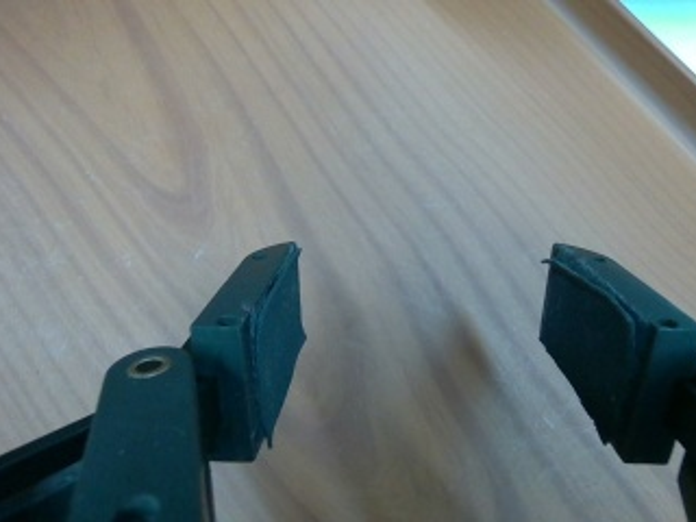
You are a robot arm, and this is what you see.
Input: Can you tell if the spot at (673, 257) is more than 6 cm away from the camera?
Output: Yes.
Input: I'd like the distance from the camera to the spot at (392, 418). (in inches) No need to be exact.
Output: Approx. 5 in.
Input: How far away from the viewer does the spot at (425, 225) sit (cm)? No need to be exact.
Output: Approx. 13 cm.
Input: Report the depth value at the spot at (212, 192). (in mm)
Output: Approx. 132 mm.
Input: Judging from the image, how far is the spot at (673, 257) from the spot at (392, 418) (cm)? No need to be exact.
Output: Approx. 9 cm.
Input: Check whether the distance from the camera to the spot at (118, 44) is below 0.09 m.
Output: No.
